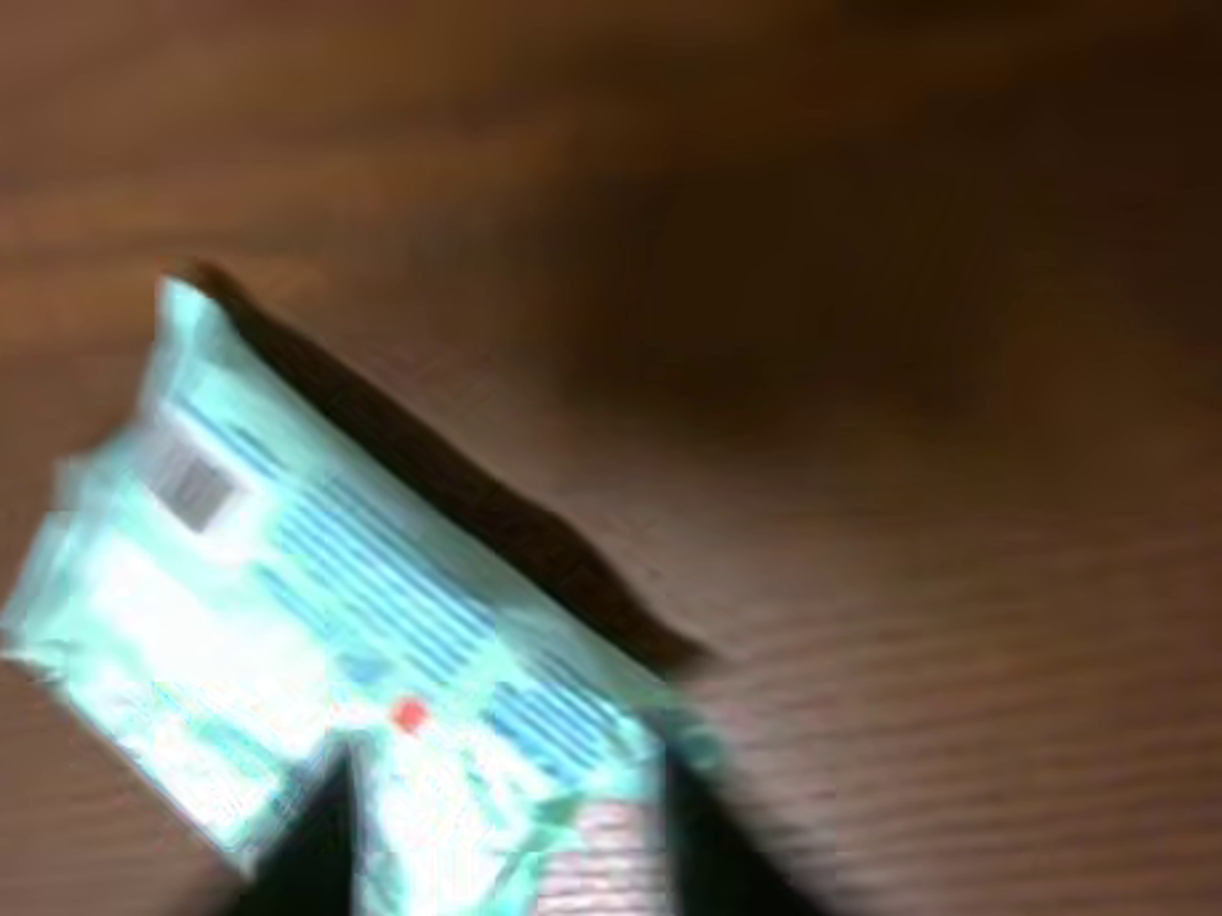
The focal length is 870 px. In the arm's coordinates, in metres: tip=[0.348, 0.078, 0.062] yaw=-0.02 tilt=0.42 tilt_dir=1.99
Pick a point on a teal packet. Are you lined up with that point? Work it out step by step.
Teal packet: pixel (262, 613)
Where the gripper would land: (546, 667)
Error right in the picture ≈ -0.052 m
Error up in the picture ≈ 0.007 m
Picture right, in the arm's axes = (cos(yaw), sin(yaw)) = (cos(-0.02), sin(-0.02)) = (1.000, -0.020)
Picture up, in the arm's axes = (-sin(yaw), cos(yaw)) = (0.020, 1.000)
Move = error right × picture right + error up × picture up = -0.052 × (1.000, -0.020) + 0.007 × (0.020, 1.000) = (-0.052, 0.008) m
New position = tip + move = (0.348, 0.078) + (-0.052, 0.008) = (0.296, 0.086) m
Distance to move = √((-0.052)² + 0.008²) = 0.053 m
Lined up (within 0.02 m)? 0.053 ≥ 0.02, so no
